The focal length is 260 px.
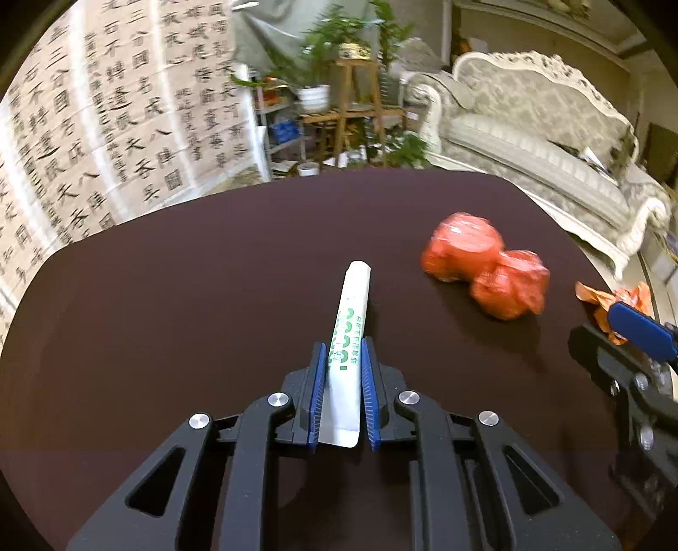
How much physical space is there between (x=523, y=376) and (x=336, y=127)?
136.0 cm

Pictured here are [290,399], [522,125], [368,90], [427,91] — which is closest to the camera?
[290,399]

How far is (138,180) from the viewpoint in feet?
2.147

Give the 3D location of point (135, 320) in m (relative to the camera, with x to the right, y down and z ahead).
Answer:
(-0.155, 0.026, 0.149)

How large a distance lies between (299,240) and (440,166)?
5.227 feet

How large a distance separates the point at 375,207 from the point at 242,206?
5.11 inches

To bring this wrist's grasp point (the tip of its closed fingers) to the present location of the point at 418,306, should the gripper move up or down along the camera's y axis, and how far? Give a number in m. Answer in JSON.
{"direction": "up", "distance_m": 0.022}

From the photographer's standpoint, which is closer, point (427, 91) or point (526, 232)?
point (526, 232)

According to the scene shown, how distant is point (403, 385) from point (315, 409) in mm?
33

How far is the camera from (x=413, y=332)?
14.2 cm

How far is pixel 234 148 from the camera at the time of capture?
910mm

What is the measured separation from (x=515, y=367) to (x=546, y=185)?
5.077ft

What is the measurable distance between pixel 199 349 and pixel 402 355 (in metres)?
0.118

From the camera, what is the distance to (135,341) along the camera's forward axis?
0.137 m

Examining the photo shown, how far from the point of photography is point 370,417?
76 millimetres

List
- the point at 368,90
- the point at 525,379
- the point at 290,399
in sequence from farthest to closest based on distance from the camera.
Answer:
the point at 368,90 > the point at 525,379 > the point at 290,399

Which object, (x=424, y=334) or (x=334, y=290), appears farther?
(x=334, y=290)

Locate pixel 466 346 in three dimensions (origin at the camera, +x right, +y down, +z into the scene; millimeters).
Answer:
(71, 34, 135)

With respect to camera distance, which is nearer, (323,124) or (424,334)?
(424,334)

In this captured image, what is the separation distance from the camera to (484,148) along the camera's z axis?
3.888 ft

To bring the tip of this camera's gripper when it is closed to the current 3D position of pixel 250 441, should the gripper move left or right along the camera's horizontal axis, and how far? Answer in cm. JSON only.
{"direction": "left", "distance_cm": 2.5}

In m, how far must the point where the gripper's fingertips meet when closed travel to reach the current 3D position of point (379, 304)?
0.041

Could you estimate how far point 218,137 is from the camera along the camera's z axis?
82.3 centimetres

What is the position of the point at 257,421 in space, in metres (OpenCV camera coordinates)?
(-0.025, 0.040, 0.066)

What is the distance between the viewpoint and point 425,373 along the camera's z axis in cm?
12.6

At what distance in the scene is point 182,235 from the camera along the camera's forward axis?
0.700 ft

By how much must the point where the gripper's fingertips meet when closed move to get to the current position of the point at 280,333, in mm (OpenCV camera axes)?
(-35, -8, 13)
